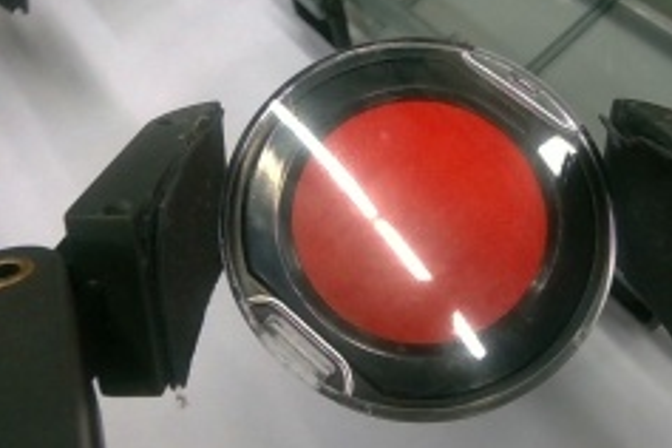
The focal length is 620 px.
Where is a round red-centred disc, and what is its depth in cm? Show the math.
Position in the image: (421, 225)
Edges: (293, 222), (545, 222)
Apparent size = 545 − 293 = 252 px
Real size ≈ 3.5 cm
Depth = focal length × real size ÷ apparent size = 620 × 3.5 ÷ 252 = 8.6 cm
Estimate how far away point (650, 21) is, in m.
0.180
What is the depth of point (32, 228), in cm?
20.4
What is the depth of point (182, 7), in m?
0.232
